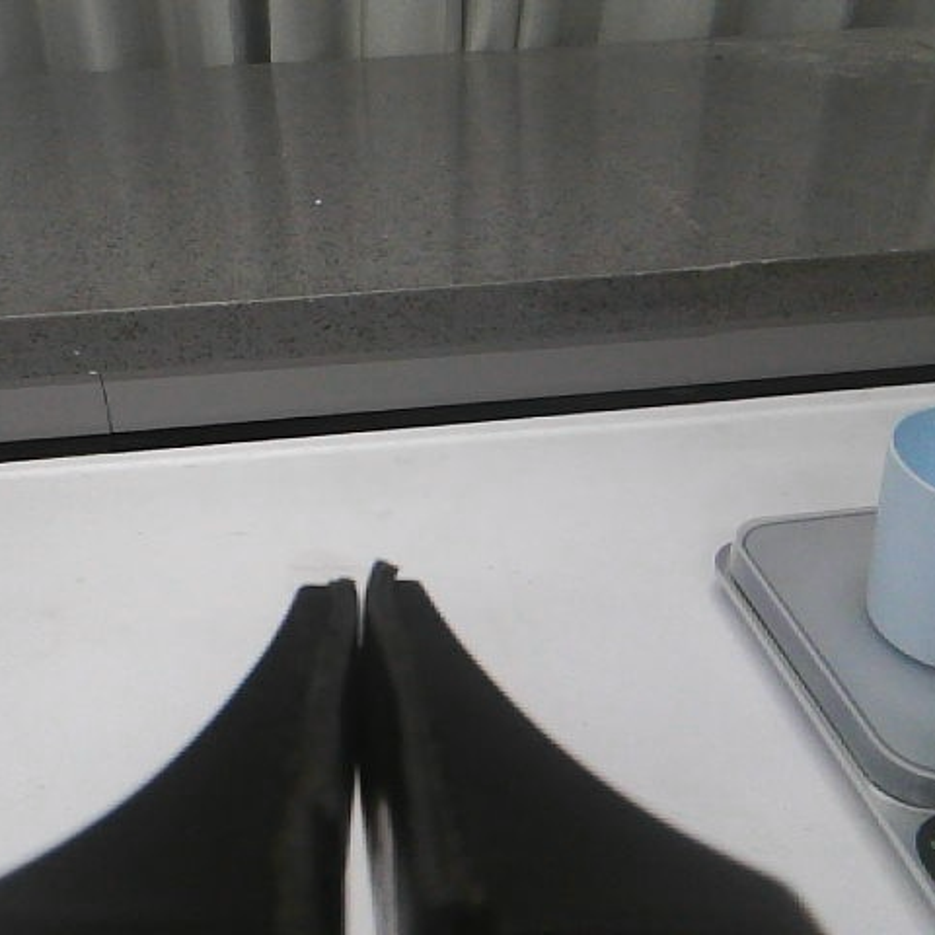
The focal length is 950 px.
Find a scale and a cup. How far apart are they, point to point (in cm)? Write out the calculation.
Scale: pixel (898, 719), depth ≈ 34.8 cm
Cup: pixel (926, 554), depth ≈ 34.1 cm
Gap in the image plane ≈ 6.1 cm
Depth gap = 34.8 - 34.1 = 0.7 cm
Distance = sqrt(gap in the image plane^2 + depth gap^2) = sqrt(6.1^2 + 0.7^2) = 6.1 cm
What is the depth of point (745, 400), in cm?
61.0
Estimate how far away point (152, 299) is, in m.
0.546
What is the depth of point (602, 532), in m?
0.504
